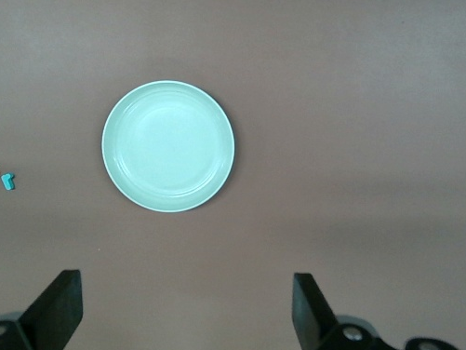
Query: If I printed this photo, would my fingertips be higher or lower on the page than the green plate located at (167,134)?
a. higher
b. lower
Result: b. lower
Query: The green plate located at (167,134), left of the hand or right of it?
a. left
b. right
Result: a. left
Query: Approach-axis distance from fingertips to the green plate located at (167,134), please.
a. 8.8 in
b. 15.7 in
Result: b. 15.7 in
